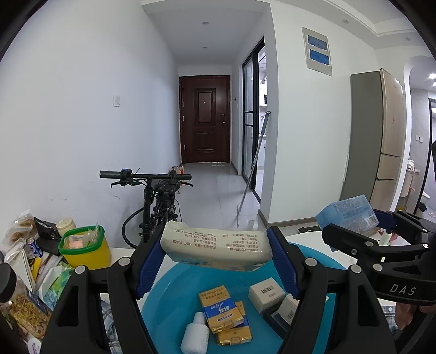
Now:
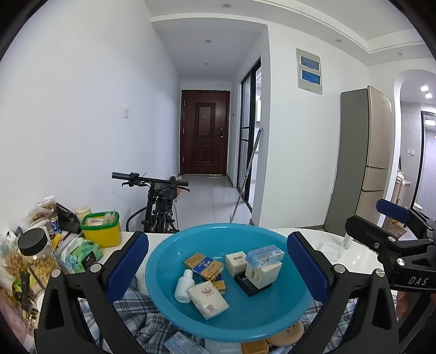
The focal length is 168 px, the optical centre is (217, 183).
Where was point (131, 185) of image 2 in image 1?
[123, 184]
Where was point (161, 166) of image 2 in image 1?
[160, 156]
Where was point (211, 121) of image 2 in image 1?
[211, 106]
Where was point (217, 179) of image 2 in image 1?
[221, 167]
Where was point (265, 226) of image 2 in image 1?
[275, 219]
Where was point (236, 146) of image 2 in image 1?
[240, 132]
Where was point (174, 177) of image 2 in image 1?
[174, 170]
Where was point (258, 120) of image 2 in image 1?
[262, 104]
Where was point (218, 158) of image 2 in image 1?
[221, 145]
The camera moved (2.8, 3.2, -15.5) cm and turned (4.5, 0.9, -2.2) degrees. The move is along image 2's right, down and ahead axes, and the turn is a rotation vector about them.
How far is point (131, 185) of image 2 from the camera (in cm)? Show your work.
Match in image 1: (123, 184)
Lens distortion: too large to triangulate
Depth ≈ 83.1 cm
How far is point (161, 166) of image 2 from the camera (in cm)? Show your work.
Match in image 1: (160, 156)
Lens distortion: small
Without the rotation = (160, 156) rotated by (-4.5, -0.9, 2.2) degrees = (158, 167)
Disparity in x = 158 − 161 = -3 px, too small to triangulate
Depth ≈ 245.3 cm
